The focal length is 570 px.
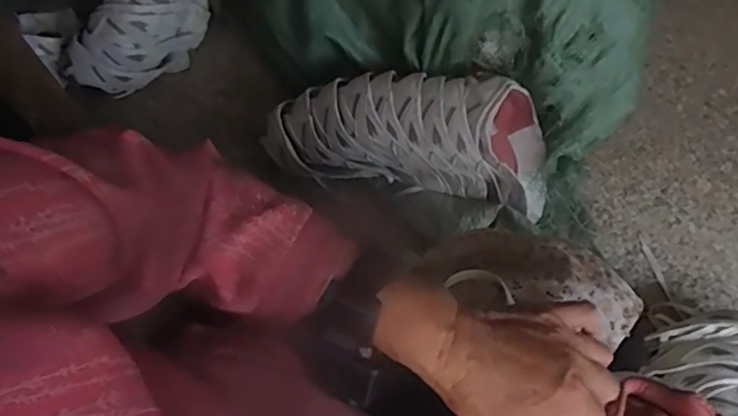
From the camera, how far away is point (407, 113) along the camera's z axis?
0.857 m

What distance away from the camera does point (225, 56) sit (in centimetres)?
110.0

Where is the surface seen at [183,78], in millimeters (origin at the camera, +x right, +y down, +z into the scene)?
(-362, -253, 1107)

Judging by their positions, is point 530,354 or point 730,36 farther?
point 730,36

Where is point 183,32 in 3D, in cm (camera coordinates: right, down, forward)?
(-34.9, -33.0, 106.5)

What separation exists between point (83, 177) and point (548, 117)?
75.8cm

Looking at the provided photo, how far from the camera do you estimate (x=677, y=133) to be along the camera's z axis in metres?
1.022

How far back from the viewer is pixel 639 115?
103.2cm

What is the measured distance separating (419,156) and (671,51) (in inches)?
23.38

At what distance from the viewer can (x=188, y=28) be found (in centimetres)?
107.0

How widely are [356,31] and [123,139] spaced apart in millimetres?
676

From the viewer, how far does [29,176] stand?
0.896ft

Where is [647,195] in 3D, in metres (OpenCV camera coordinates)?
(0.476, -0.022, 0.968)

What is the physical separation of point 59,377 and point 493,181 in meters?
0.730

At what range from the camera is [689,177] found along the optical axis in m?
0.984

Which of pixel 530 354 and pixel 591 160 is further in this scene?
pixel 591 160

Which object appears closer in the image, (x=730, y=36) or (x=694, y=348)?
(x=694, y=348)

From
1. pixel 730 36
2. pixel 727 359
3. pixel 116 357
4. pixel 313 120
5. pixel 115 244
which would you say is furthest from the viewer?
pixel 730 36

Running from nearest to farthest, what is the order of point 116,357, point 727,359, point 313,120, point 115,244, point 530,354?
point 116,357 < point 115,244 < point 530,354 < point 727,359 < point 313,120

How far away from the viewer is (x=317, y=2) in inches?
36.31

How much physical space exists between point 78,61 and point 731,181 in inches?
45.81

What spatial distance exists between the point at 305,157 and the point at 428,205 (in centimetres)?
21.4

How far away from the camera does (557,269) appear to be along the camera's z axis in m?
0.464
